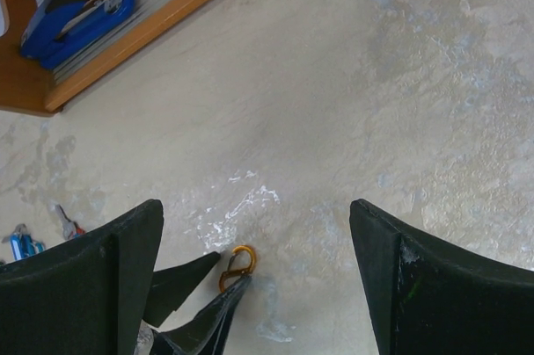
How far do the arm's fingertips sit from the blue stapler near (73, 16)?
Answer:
I estimate 320 millimetres.
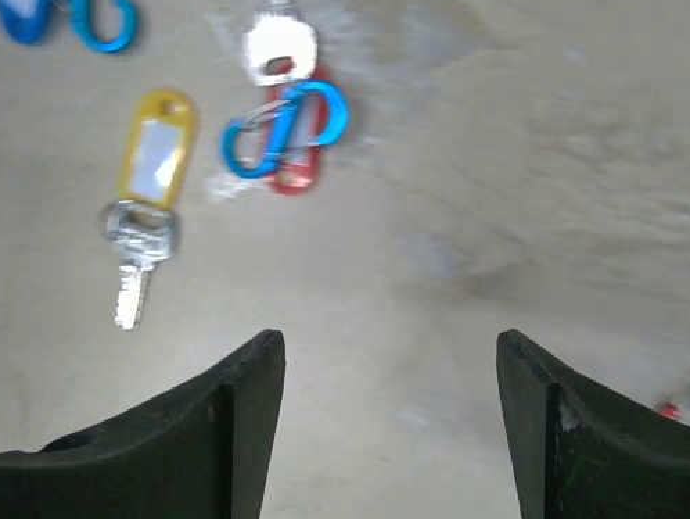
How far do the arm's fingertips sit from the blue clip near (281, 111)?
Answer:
I estimate 96 millimetres.
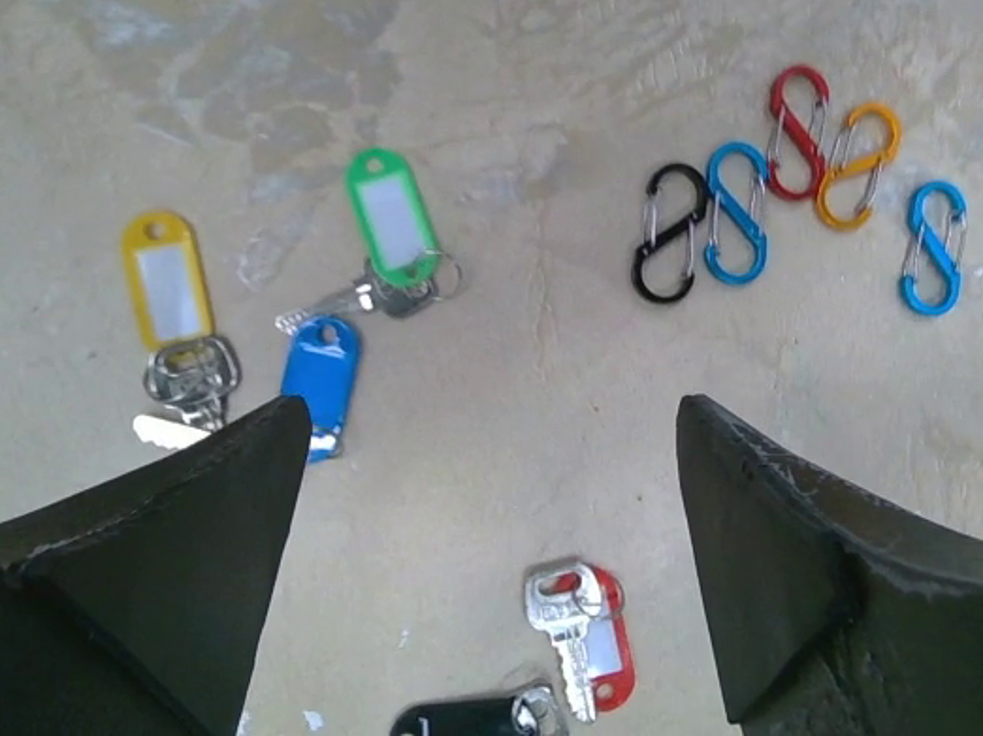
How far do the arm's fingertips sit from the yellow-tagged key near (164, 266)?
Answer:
I estimate 145 millimetres.
